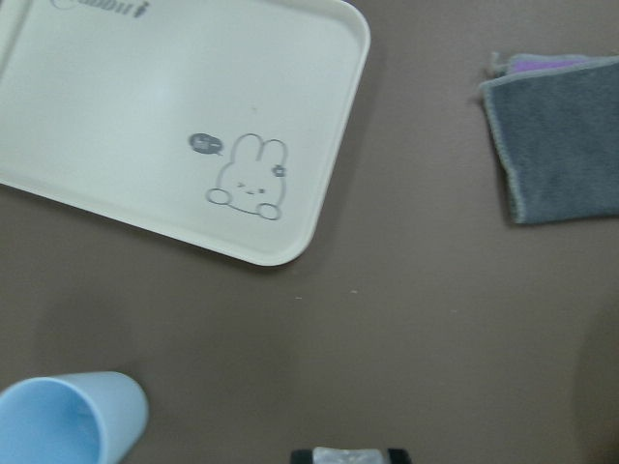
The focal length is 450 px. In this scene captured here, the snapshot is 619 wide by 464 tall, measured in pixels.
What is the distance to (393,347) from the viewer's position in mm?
328

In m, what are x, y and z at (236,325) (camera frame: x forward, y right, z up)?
(0.337, -0.056, -0.071)

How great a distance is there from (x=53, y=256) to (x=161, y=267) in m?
0.088

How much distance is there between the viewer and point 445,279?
0.333 m

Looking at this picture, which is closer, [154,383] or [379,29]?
[154,383]

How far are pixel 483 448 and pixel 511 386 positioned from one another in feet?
0.156

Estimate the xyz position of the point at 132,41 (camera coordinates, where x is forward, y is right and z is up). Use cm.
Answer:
(37.4, -15.0, 15.9)

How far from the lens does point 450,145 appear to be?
34.7cm

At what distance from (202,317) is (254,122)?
158 mm

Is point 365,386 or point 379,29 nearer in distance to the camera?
point 365,386

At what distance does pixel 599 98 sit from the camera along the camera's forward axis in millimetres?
337

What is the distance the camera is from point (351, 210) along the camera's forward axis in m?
0.344

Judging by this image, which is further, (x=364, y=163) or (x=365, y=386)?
(x=364, y=163)

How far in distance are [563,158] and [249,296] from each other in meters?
0.256

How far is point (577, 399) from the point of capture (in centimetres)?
31.6

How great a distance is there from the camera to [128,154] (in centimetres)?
36.0

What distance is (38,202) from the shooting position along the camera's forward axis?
0.360 metres

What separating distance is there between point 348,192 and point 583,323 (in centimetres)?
19.5

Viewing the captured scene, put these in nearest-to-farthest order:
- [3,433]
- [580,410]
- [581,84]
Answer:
[3,433], [580,410], [581,84]

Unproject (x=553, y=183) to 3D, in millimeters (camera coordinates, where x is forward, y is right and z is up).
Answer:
(328, 178, 35)

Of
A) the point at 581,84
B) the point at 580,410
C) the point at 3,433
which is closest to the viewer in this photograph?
the point at 3,433

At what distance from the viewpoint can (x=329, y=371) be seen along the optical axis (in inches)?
12.92

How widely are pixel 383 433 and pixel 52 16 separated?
43.2cm
